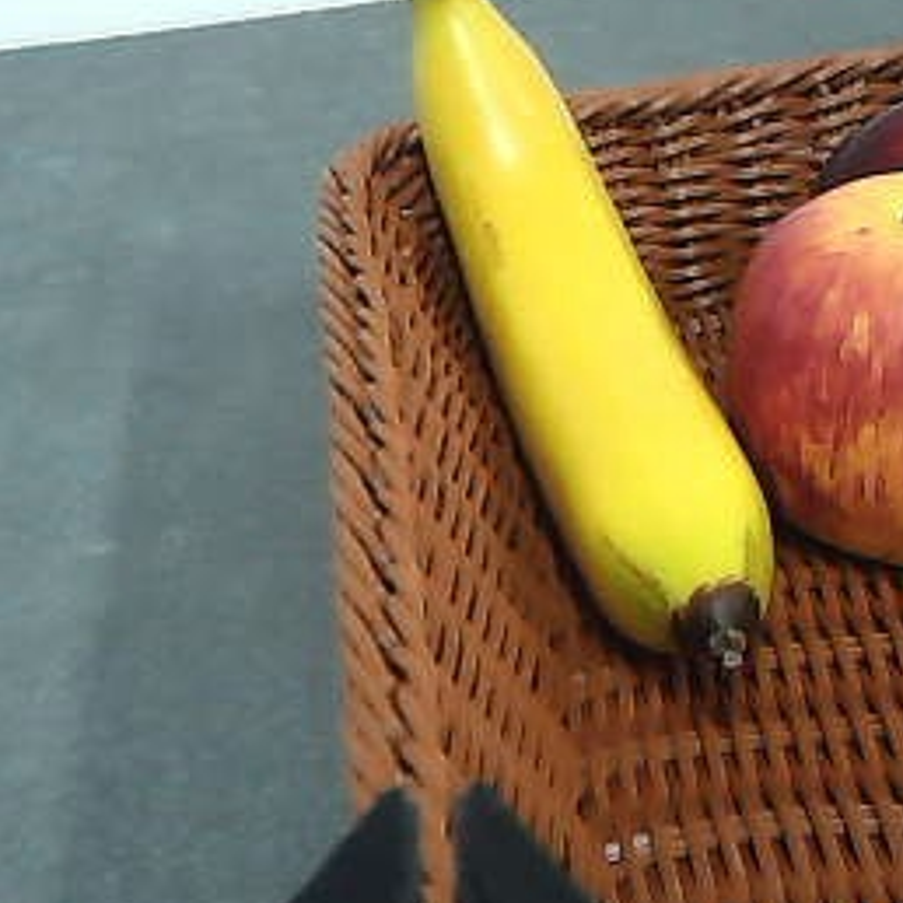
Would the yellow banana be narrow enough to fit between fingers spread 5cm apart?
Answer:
yes
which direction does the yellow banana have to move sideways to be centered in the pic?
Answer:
left
